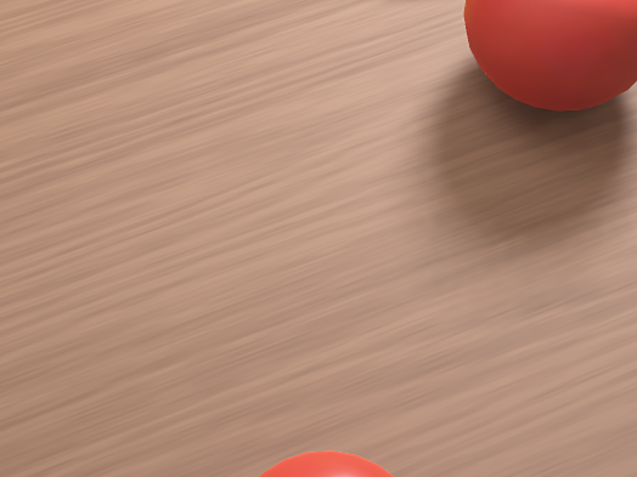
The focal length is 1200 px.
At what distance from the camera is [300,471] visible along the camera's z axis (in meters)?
0.360

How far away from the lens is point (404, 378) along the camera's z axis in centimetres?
43.8

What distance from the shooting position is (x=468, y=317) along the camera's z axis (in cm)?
45.3

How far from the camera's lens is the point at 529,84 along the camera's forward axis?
0.472 metres

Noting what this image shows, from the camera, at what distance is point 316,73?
51.9cm

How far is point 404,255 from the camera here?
0.468 meters

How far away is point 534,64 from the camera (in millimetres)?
463

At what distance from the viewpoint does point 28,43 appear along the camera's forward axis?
0.528 metres

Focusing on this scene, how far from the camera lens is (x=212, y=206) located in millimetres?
479
